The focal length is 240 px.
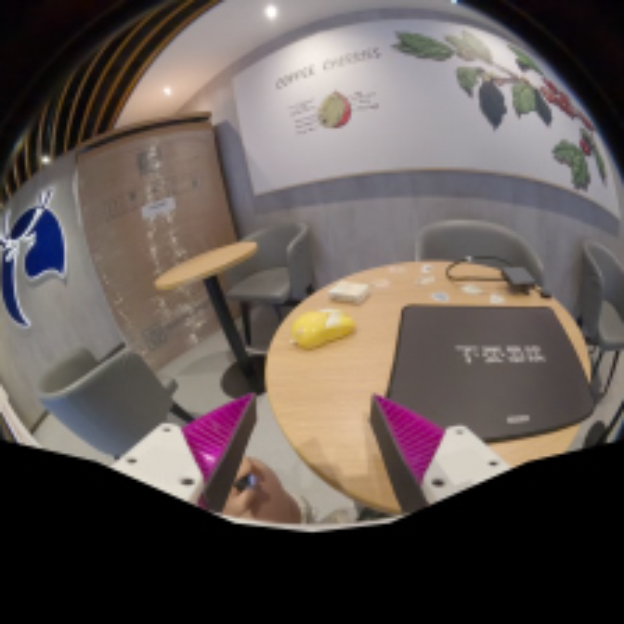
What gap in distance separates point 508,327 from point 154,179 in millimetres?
2080

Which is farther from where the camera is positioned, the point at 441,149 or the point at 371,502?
the point at 441,149

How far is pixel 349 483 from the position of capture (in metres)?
0.164

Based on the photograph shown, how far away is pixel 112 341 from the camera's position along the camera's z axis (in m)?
2.179

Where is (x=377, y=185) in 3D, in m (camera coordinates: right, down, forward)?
(0.389, -0.755, 1.289)

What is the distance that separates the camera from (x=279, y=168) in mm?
1522

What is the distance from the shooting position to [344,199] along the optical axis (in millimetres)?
1458

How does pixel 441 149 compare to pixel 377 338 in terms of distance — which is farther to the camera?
pixel 441 149

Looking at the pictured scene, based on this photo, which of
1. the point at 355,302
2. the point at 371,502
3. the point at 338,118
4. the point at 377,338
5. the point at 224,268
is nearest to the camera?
the point at 371,502

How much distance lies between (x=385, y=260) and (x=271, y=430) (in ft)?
4.061

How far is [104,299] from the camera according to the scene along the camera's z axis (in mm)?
1270

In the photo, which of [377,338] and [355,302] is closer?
[377,338]

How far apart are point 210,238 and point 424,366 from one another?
6.618ft

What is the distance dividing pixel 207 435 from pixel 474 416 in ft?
0.749

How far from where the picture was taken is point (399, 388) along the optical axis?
24.3cm

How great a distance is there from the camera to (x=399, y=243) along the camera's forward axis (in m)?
1.421

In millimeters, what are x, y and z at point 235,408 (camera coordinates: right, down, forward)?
(-45, 56, 129)

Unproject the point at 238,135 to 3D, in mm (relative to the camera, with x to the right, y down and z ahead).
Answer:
(-608, -1442, 1536)

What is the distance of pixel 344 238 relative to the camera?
1.616 m

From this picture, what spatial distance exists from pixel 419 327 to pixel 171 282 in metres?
0.944

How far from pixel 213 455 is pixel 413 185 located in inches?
58.11

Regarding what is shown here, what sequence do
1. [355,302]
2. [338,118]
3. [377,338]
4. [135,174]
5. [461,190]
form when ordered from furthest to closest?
1. [135,174]
2. [338,118]
3. [461,190]
4. [355,302]
5. [377,338]

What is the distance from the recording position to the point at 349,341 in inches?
13.46
